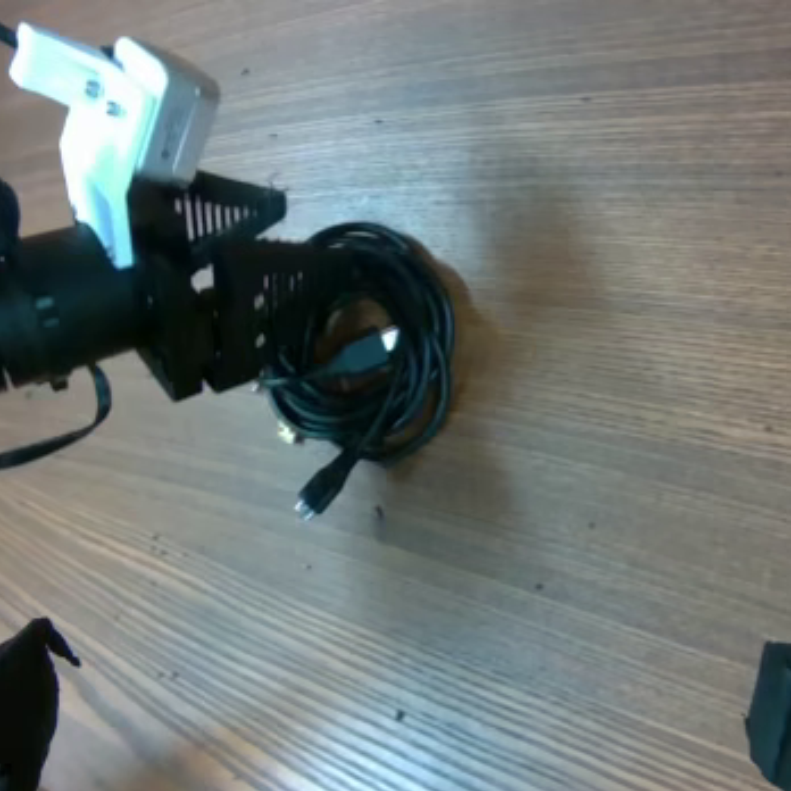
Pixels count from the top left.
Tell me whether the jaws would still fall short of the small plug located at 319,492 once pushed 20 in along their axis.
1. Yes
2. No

2

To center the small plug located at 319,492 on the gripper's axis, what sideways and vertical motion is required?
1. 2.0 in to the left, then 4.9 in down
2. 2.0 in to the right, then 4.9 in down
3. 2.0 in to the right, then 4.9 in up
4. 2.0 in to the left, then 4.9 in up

1

